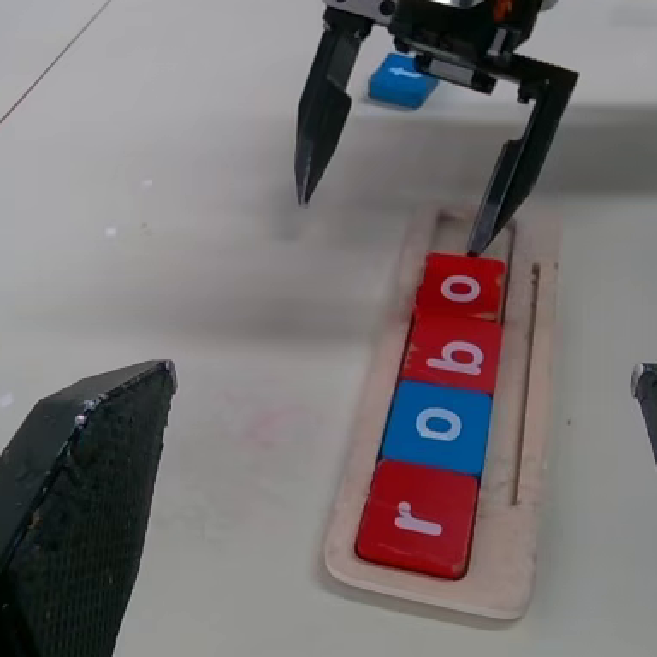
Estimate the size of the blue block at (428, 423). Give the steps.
Physical size ≈ 3.1 cm
Edge pixels: (390, 415), (487, 436)
Size in the image = sqrt((487 - 390)^2 + (436 - 415)^2) = 99 px
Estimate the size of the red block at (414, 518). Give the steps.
Physical size ≈ 3.1 cm
Edge pixels: (365, 509), (471, 529)
Size in the image = sqrt((471 - 365)^2 + (529 - 509)^2) = 108 px
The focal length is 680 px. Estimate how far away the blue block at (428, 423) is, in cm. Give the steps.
Depth = focal length * physical size / size in the image = 680 * 3.1 / 99 = 21.3 cm
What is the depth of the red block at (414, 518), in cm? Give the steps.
Depth = focal length * physical size / size in the image = 680 * 3.1 / 108 = 19.5 cm
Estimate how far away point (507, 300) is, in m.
0.253
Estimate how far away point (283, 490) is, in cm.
21.0
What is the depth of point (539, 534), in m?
0.198
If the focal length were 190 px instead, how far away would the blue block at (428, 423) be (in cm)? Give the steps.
Depth = focal length * physical size / size in the image = 190 * 3.1 / 99 = 5.9 cm
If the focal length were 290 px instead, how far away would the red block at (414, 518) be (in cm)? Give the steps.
Depth = focal length * physical size / size in the image = 290 * 3.1 / 108 = 8.3 cm
